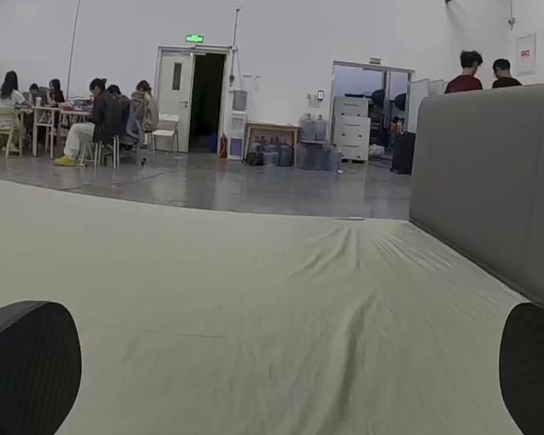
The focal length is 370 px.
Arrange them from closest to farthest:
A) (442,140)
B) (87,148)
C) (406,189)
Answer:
(442,140)
(87,148)
(406,189)

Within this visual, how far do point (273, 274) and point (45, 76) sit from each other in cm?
798.1

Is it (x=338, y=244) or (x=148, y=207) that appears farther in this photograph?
(x=148, y=207)

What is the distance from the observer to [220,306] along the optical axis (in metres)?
0.755

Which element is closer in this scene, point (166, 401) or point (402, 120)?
point (166, 401)

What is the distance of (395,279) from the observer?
91.7cm

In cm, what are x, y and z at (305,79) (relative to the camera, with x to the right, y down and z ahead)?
(65.9, -266.1, 689.3)

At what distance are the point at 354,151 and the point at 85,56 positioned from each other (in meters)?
6.014

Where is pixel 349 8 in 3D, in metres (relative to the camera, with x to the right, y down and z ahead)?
(1.559, -4.121, 6.533)

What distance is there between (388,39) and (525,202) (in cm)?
716.5

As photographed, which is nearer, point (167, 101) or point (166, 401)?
point (166, 401)

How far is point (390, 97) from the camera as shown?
741.0 cm

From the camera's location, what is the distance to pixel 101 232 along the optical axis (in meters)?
1.064

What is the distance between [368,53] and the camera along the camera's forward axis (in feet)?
22.314

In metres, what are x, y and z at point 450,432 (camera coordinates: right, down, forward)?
(0.224, 0.298, 0.419)

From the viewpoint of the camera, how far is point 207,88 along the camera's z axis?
710.5cm

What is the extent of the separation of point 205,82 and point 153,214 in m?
6.378

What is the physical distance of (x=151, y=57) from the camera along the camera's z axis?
21.770ft

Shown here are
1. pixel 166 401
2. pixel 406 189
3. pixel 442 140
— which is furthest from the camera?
pixel 406 189

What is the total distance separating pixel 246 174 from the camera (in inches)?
221.15

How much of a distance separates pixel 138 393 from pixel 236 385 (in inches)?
5.42

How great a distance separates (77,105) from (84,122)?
495 millimetres

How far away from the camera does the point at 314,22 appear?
659.7 centimetres
